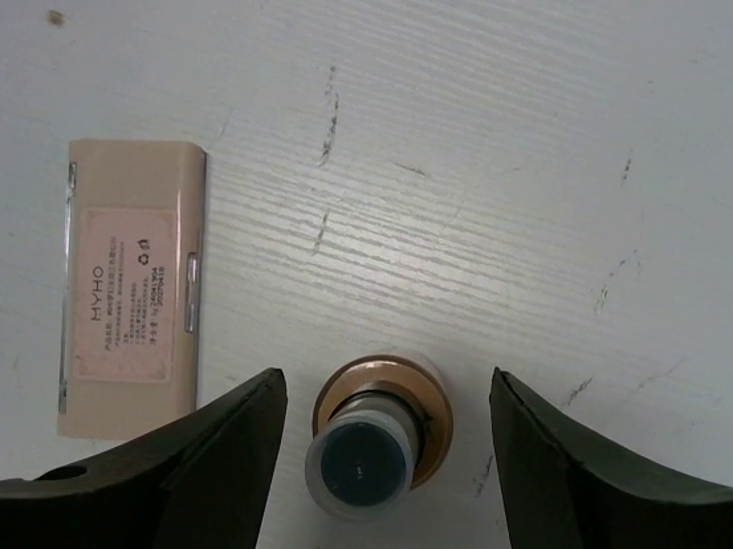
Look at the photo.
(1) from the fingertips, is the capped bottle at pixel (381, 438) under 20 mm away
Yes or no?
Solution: no
